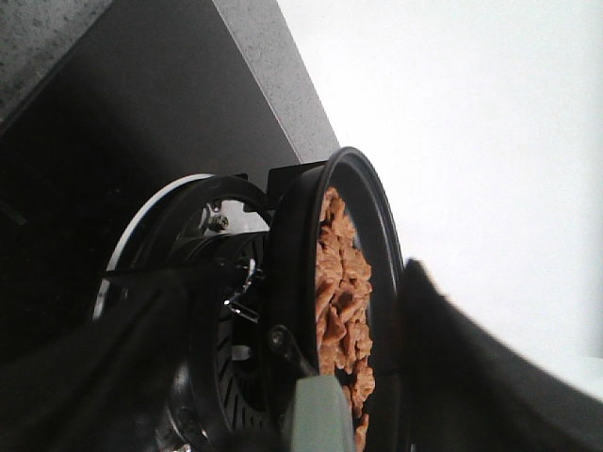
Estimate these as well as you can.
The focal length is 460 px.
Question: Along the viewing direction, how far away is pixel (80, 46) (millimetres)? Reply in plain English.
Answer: 197 mm.

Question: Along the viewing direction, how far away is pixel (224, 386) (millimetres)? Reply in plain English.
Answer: 197 mm.

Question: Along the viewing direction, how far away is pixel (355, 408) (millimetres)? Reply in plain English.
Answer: 238 mm.

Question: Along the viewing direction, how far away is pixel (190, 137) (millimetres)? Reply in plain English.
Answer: 258 mm.

